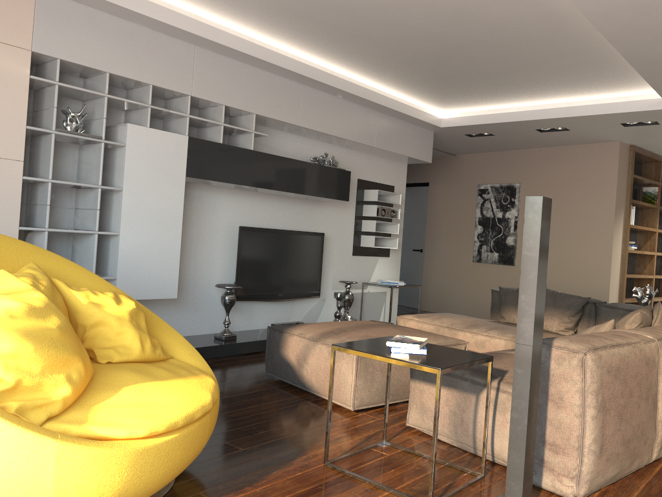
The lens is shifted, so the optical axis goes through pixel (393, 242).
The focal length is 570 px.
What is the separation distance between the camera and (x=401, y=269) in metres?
9.75

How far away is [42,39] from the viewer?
3.64 m

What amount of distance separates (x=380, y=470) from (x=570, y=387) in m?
0.94

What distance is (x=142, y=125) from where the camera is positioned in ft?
14.0

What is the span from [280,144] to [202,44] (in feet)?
4.68

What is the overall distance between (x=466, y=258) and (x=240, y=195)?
4227 millimetres

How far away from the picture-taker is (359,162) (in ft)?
21.9

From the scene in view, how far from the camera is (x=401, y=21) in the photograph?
4196mm

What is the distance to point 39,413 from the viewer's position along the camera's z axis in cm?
176

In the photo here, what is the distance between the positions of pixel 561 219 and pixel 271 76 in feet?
14.0

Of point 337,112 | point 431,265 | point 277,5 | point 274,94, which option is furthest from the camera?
point 431,265

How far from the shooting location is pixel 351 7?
13.2ft

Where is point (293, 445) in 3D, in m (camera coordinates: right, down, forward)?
(-0.50, 1.02, 2.85)

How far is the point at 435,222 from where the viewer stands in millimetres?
9164

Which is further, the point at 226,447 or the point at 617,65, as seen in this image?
the point at 617,65

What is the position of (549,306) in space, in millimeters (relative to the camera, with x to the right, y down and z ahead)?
(1283, 522, 4670)

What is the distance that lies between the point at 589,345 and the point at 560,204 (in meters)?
5.31

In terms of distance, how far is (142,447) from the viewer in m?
1.83

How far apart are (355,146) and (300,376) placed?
323cm

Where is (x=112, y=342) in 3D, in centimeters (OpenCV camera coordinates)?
(-121, 43, 245)

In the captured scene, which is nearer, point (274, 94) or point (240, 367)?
point (240, 367)

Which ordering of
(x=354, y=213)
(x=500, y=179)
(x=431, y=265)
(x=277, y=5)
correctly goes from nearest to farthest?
(x=277, y=5) < (x=354, y=213) < (x=500, y=179) < (x=431, y=265)
